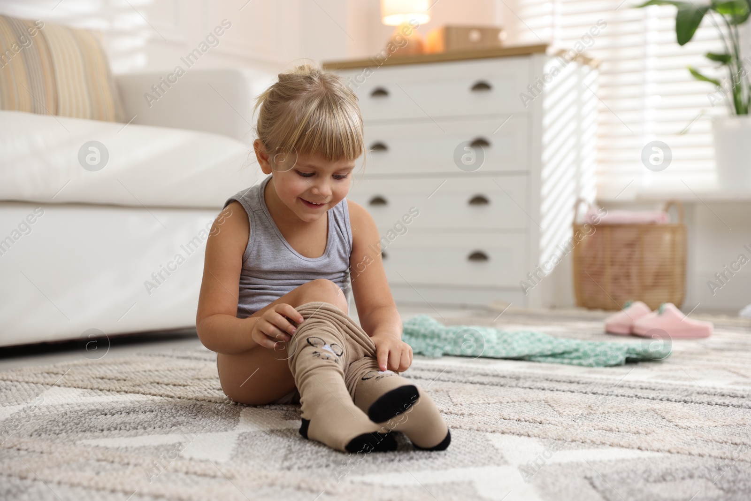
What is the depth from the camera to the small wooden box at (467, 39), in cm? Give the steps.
Edge pixels: (425, 40), (500, 33)
Actual span across the line of sight ≈ 26.9 cm
Span in the image = √((500 - 425)² + (40 - 33)²) = 75 px
Focal length ≈ 710 px
Distance from the camera = focal length × actual span / span in the image = 710 × 26.9 / 75 = 254.7 cm
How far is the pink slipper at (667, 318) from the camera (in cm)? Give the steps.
Edge pixels: (633, 322), (713, 327)
Actual span across the line of sight ≈ 18.3 cm
Span in the image = √((713 - 633)² + (327 - 322)²) = 80 px
Distance from the camera = focal length × actual span / span in the image = 710 × 18.3 / 80 = 162.4 cm
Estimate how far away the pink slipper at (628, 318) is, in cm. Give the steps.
Edge pixels: (608, 333), (647, 305)
Actual span across the line of sight ≈ 11.2 cm
Span in the image = √((647 - 608)² + (333 - 305)²) = 48 px
Distance from the camera = focal length × actual span / span in the image = 710 × 11.2 / 48 = 165.7 cm
